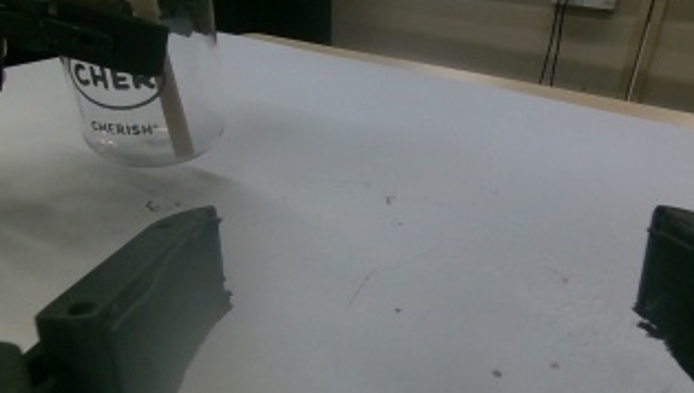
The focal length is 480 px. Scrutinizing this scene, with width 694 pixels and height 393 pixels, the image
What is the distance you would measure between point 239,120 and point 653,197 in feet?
0.944

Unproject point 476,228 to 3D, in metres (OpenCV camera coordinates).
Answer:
(0.067, 0.016, 0.243)

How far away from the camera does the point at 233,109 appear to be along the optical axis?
0.398 m

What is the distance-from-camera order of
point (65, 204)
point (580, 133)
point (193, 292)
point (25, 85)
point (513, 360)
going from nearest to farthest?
1. point (193, 292)
2. point (513, 360)
3. point (65, 204)
4. point (580, 133)
5. point (25, 85)

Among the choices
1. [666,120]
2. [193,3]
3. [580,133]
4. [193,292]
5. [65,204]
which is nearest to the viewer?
[193,292]

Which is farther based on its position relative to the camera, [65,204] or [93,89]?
[65,204]

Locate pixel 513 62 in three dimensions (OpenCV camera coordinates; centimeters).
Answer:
(53.0, -42.4, 148.1)

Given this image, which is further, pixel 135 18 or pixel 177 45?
pixel 177 45

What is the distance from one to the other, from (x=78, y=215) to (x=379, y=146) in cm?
18.2

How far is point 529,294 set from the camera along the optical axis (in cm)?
20.0

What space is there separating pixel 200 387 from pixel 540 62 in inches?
59.25

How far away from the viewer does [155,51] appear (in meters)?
0.212

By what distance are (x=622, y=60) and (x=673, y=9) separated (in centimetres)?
17.4

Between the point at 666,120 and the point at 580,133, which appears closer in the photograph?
the point at 580,133

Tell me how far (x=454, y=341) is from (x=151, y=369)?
13.3 centimetres

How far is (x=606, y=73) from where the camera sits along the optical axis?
4.444 feet

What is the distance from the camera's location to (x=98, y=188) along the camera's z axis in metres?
0.293

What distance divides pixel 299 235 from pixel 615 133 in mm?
250

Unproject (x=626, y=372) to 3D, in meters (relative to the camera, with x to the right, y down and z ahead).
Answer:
(0.100, 0.063, 0.163)

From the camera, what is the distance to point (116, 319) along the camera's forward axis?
0.210 feet

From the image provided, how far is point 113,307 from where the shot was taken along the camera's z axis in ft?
0.211

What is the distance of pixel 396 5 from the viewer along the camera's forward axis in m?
1.591

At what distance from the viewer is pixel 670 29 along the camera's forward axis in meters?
1.222
